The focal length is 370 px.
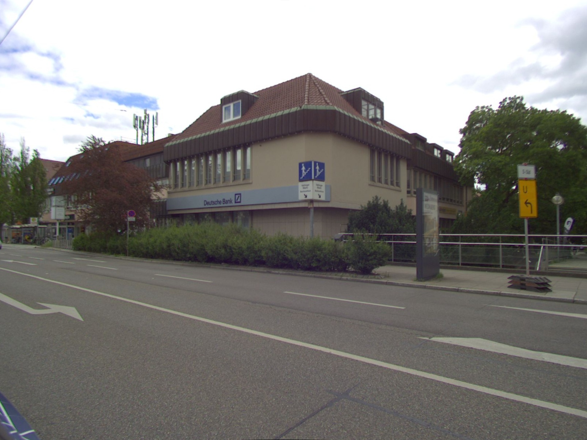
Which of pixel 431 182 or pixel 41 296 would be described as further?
pixel 431 182

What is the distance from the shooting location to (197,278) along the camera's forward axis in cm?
1159

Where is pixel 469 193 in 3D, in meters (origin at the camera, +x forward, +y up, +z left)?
(44.90, 3.11, -21.42)

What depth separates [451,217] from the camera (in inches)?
1541

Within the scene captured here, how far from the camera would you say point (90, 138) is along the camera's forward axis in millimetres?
27460

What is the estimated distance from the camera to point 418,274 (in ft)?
39.1

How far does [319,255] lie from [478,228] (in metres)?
18.1

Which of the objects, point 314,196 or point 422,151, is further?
point 422,151

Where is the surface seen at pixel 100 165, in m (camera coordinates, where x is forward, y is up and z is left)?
(25.93, 3.76, 13.78)

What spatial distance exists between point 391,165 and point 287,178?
966 cm

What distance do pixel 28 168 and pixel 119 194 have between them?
1337 inches

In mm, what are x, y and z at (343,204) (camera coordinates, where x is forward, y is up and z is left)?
(21357, 880, -2884)

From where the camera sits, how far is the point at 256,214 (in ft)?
78.7

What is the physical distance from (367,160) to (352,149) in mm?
1928

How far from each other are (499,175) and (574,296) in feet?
85.5

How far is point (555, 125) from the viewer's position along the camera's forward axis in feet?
103

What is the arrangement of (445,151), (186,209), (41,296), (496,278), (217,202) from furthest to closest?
(445,151), (186,209), (217,202), (496,278), (41,296)

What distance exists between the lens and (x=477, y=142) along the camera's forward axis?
35.0 metres

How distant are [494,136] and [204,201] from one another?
25.9m

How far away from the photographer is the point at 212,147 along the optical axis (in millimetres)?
24997

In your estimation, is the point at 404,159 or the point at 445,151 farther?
the point at 445,151

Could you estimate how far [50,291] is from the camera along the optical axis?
28.8ft

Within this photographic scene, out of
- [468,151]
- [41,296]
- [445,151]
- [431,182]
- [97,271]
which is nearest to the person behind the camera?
[41,296]
